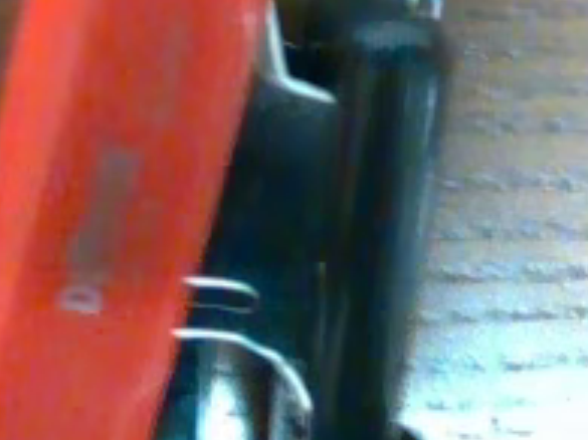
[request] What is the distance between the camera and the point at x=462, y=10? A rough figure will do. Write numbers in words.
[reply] nine centimetres
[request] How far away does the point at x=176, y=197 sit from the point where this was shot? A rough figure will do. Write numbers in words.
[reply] seven centimetres
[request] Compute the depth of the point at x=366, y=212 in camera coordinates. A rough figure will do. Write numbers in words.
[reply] seven centimetres
